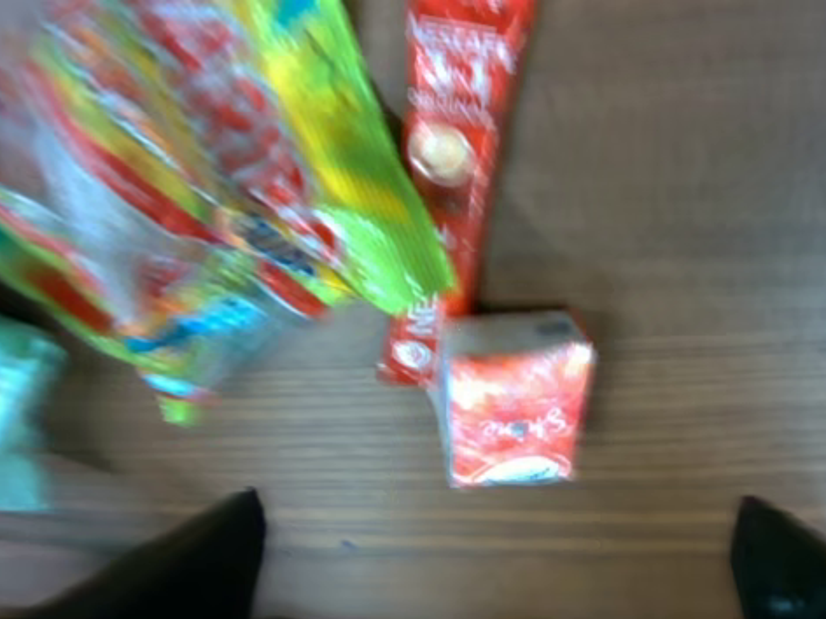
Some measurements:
Q1. If a caption for this image read 'the teal packet @ [2, 359] is on the right, the red packet @ [520, 357] is on the left', would the caption contain an error?
A. no B. yes
A1. B

Q2. Would the teal packet @ [2, 359] have to move leftward in the image to sit directly above or below the red packet @ [520, 357]?
A. no B. yes
A2. A

